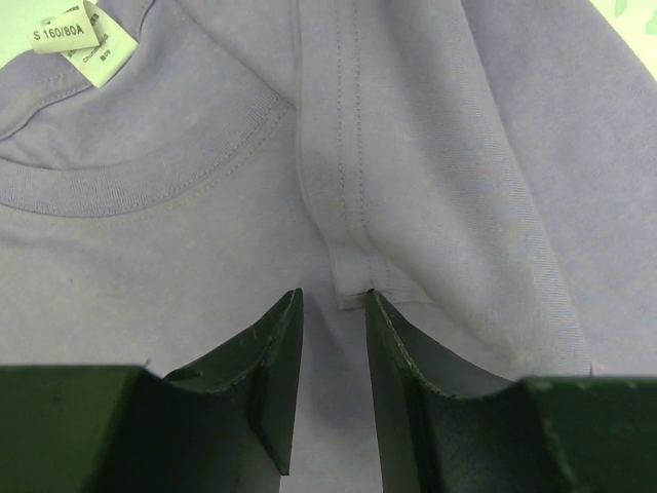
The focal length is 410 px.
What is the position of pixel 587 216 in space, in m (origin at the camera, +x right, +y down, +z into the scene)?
(0.090, -0.013, 0.144)

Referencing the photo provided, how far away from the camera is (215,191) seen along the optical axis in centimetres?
16.2

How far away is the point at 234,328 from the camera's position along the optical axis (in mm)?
164

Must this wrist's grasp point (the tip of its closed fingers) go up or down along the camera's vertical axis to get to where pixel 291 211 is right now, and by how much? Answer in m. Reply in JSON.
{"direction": "up", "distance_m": 0.034}

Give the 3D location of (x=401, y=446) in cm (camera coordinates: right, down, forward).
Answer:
(1.2, 3.4, 7.2)

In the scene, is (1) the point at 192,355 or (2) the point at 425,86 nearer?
(2) the point at 425,86

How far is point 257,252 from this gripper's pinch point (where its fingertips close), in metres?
0.04

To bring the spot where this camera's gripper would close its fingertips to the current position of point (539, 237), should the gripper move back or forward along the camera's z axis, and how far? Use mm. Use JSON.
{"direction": "back", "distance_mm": 22}

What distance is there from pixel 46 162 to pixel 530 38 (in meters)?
0.20

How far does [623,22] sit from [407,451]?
161 mm

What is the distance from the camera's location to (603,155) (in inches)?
5.59

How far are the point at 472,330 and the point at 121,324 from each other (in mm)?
142

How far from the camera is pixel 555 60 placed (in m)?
0.14

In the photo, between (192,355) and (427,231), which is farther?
(192,355)

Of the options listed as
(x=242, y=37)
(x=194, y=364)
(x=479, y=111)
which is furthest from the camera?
(x=242, y=37)

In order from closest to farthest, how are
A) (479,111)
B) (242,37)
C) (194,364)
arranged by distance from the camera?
(194,364) → (479,111) → (242,37)

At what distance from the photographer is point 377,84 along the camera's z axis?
5.41 inches

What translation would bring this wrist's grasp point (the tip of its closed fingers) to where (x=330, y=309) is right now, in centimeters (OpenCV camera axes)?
(-0.1, 0.4, 0.9)

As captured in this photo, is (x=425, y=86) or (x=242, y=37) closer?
(x=425, y=86)

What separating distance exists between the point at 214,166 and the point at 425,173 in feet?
0.27

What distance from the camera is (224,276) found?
0.16 meters

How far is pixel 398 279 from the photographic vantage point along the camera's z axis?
149mm

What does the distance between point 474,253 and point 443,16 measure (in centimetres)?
7.7

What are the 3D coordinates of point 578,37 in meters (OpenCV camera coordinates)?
(0.085, -0.076, 0.141)

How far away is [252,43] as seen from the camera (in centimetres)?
15.5

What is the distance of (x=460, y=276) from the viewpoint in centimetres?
13.2

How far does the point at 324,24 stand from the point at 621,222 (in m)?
0.13
